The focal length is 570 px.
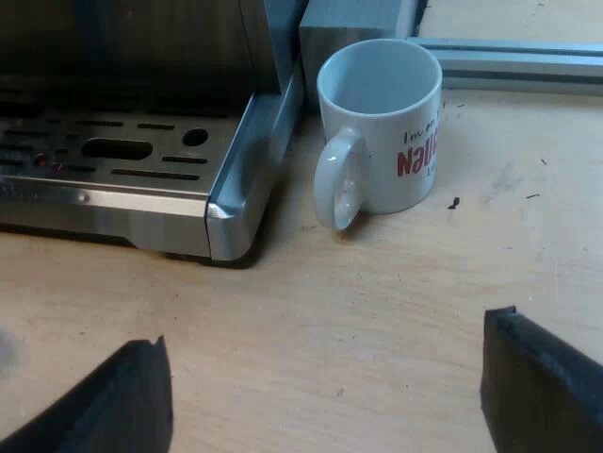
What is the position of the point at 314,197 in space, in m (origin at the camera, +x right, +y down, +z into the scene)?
(0.003, -0.025, 0.372)

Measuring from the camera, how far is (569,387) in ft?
0.264

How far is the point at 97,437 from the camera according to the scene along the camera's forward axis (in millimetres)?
79

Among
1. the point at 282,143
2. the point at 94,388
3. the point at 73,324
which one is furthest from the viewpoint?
the point at 282,143

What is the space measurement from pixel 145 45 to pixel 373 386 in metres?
0.301

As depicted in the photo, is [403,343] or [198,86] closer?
[403,343]

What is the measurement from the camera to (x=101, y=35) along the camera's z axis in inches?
17.45

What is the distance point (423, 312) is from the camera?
373 millimetres

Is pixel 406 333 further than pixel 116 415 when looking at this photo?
Yes

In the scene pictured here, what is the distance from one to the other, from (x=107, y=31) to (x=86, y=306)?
0.206 m

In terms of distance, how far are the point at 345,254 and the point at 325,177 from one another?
0.233ft

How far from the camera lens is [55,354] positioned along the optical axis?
1.272 ft

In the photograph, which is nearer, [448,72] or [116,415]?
[116,415]

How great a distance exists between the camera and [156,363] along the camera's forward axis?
0.105 metres

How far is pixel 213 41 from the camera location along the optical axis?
424 mm

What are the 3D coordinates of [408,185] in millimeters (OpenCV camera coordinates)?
(70, -36, 407)

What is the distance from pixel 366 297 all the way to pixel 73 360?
198 mm

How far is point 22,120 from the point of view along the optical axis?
1.507ft

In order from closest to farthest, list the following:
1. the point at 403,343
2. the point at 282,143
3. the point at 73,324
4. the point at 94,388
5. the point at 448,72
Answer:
1. the point at 94,388
2. the point at 403,343
3. the point at 73,324
4. the point at 282,143
5. the point at 448,72

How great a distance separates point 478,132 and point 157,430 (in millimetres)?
416

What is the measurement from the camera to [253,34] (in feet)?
1.356

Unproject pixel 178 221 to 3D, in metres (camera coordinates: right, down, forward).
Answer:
(-0.088, -0.010, 0.386)

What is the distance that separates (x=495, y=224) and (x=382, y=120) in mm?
119
